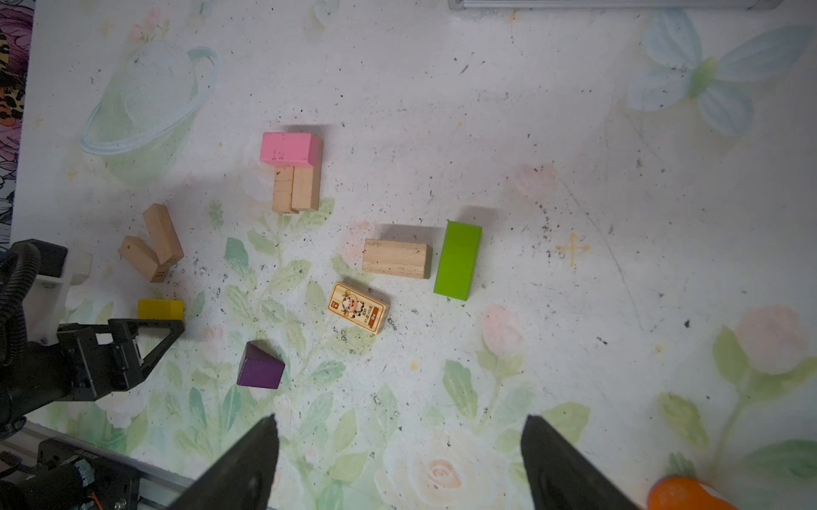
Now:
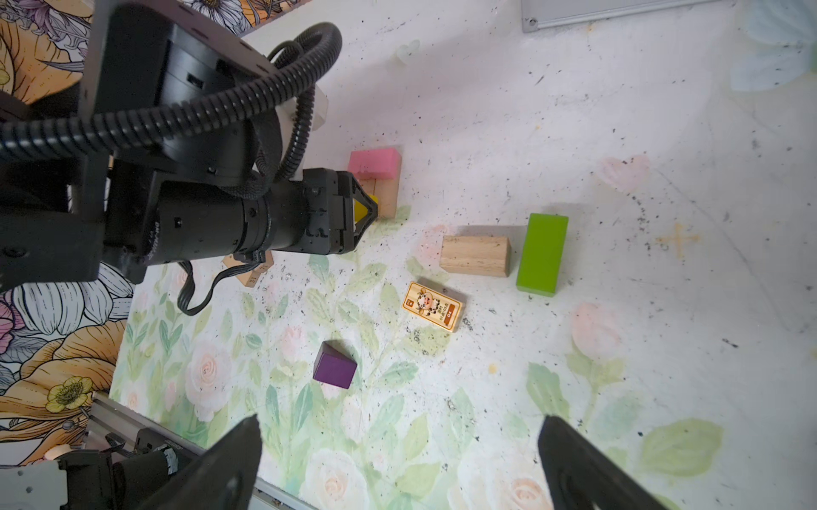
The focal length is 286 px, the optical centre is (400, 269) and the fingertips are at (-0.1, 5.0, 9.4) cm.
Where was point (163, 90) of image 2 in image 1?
out of view
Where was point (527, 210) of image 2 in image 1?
[448, 212]
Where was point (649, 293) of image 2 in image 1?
[547, 296]
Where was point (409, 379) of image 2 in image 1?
[338, 377]
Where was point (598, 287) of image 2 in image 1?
[506, 291]
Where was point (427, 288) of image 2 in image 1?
[351, 290]
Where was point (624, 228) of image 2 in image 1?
[531, 236]
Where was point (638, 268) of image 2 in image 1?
[539, 273]
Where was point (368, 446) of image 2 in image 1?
[300, 441]
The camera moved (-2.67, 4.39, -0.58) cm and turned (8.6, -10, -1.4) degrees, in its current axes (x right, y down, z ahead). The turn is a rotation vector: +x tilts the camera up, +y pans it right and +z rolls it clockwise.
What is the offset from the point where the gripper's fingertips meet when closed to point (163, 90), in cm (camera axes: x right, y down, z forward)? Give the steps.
Same point in image 1: out of view, so can't triangulate
Depth ≈ 12.2 cm
Right of the camera ≈ -10.1 cm
Down from the camera ≈ -7.2 cm
Offset = (right, down, depth) - fingertips = (-10.1, -7.2, 12.2) - (-0.1, 5.0, 9.4) = (-10.0, -12.2, 2.8) cm
Between the fingers? no
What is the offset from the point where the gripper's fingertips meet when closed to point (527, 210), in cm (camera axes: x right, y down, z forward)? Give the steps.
Same point in image 1: (448, 212)
Lens distortion: small
Corrected for the turn = (448, 212) rotated by (-8.6, 10, 1.4) degrees = (501, 256)
Disparity in y = 256 - 210 = 46 px
Pixels from centre = 256 - 269 = -13 px
Depth = (focal length · move down - pixels from centre · move ahead) / disparity = (286 · 4.39 - (-13) · (-0.58)) / 46 = (1255.54 - 7.54) / 46 = 1248 / 46 = 27.1 cm
Right of the camera ≈ 12.1 cm
Down from the camera ≈ -5.3 cm
Offset = (right, down, depth) - fingertips = (12.1, -5.3, 27.1) - (-0.1, 5.0, 9.4) = (12.2, -10.3, 17.7) cm
Between the fingers? no
